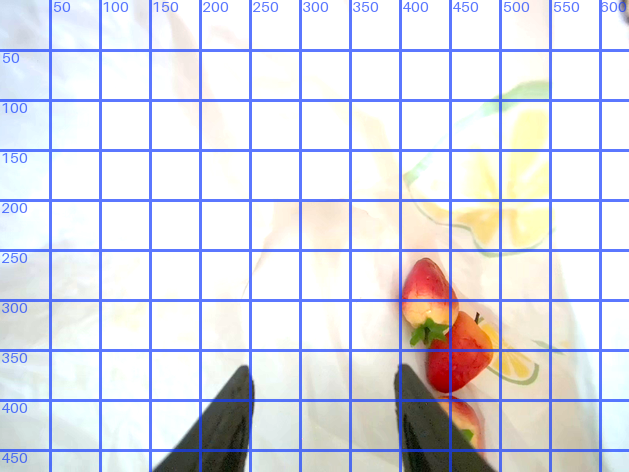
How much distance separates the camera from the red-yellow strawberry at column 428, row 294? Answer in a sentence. From the lens, the red-yellow strawberry at column 428, row 294 is about 25.7 cm away.
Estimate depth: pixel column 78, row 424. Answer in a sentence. The photo places pixel column 78, row 424 at a depth of 14.9 cm.
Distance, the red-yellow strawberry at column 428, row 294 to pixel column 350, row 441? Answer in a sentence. Measured point to point, the red-yellow strawberry at column 428, row 294 and pixel column 350, row 441 are 13.7 cm apart.
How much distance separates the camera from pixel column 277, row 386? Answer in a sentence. The z-distance from the camera to pixel column 277, row 386 is 19.9 cm.
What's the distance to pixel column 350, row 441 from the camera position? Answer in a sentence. The camera is separated from pixel column 350, row 441 by 21.2 cm.
